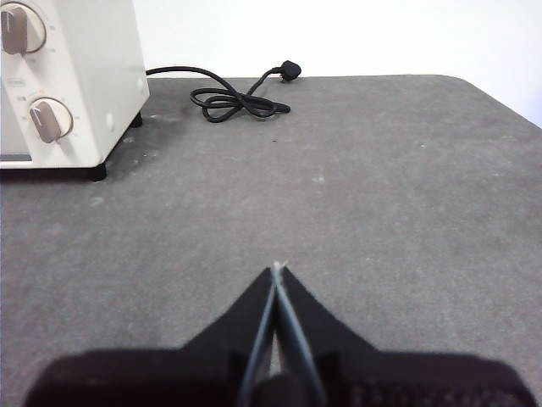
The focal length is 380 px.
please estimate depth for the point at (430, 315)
In camera coordinates, the point at (430, 315) has a depth of 26.7 cm.
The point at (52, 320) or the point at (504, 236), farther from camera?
Of the pair the point at (52, 320) and the point at (504, 236), the one farther out is the point at (504, 236).
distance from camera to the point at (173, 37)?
By my estimate, the point at (173, 37) is 69.7 cm from the camera.
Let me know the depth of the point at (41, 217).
In camera coordinates, the point at (41, 217) has a depth of 35.0 cm.
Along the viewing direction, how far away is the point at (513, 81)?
From the lens, the point at (513, 81) is about 76.2 cm away.
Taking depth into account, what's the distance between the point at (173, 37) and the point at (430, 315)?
The estimated distance from the point at (430, 315) to the point at (173, 37) is 64.4 cm.
